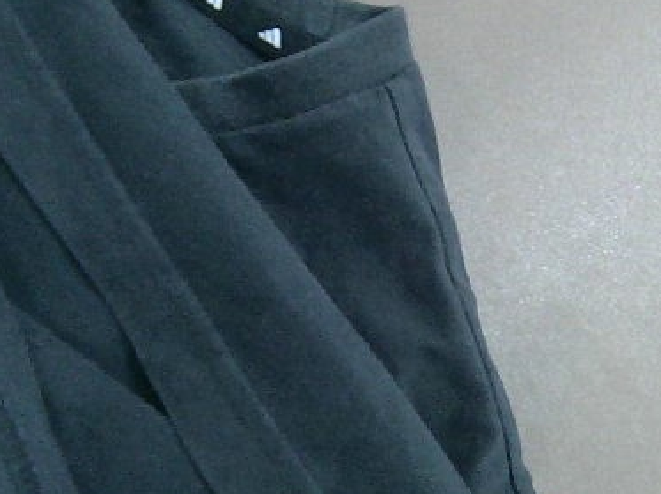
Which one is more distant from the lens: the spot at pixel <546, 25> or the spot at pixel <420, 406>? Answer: the spot at pixel <546, 25>
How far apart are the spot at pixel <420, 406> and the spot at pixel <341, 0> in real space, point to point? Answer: approx. 115mm
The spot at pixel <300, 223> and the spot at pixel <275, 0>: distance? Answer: approx. 64mm
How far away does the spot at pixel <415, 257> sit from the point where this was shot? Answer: approx. 213mm
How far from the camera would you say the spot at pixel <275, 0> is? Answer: approx. 233mm
